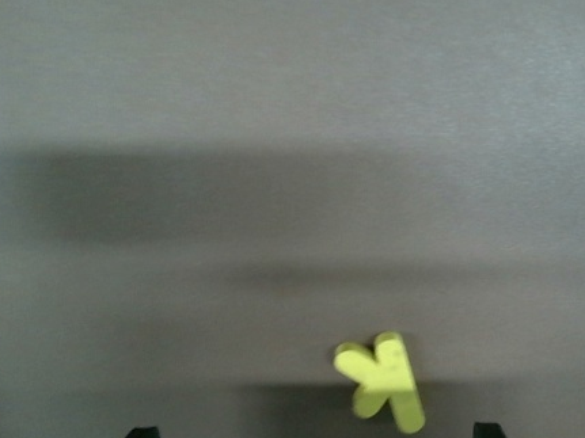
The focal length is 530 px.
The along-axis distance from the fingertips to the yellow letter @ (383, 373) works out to 8 millimetres.
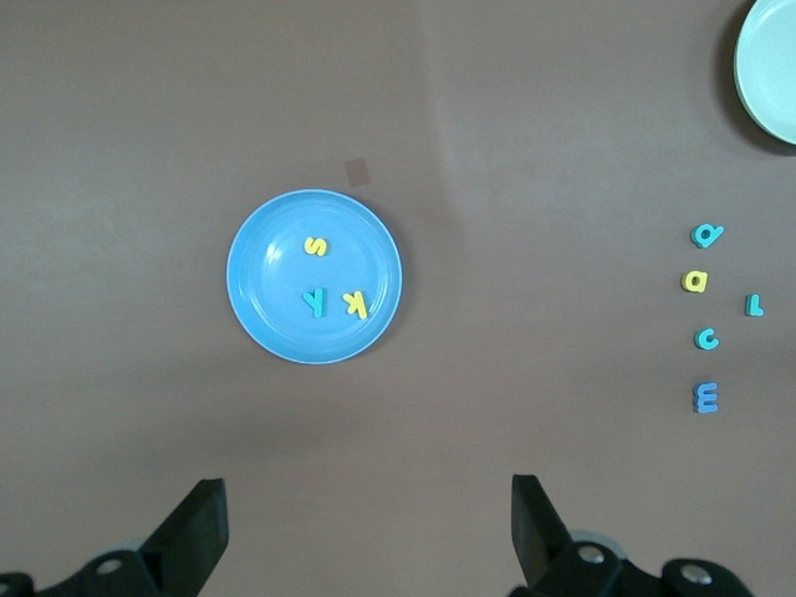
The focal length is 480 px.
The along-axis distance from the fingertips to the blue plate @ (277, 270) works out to 404 millimetres.
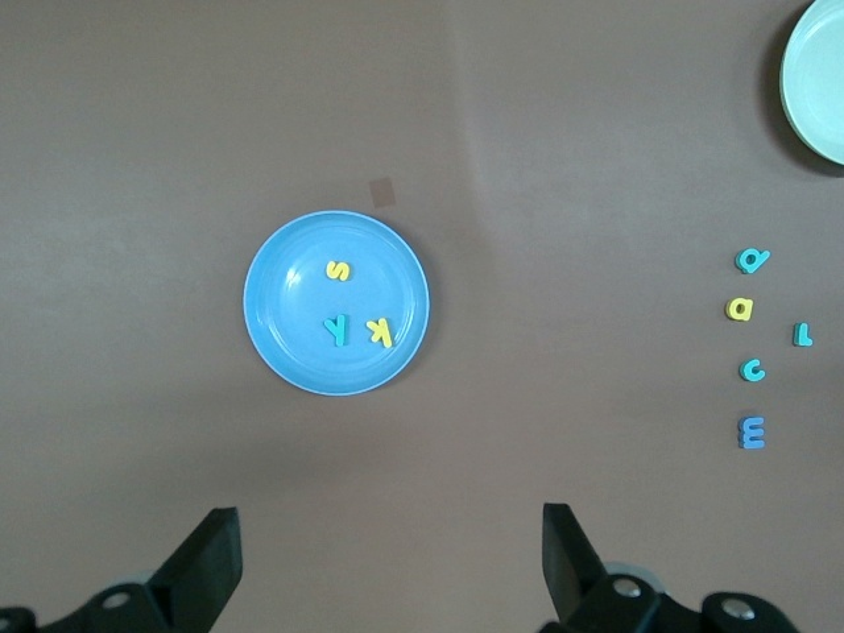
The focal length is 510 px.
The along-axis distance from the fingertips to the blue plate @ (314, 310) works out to 405 millimetres.
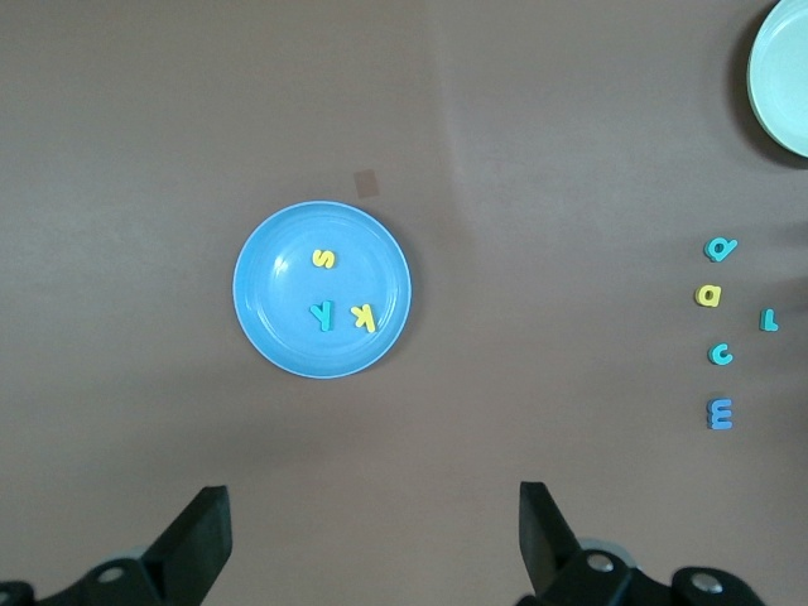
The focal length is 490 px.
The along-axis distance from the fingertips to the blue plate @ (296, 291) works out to 405 millimetres.
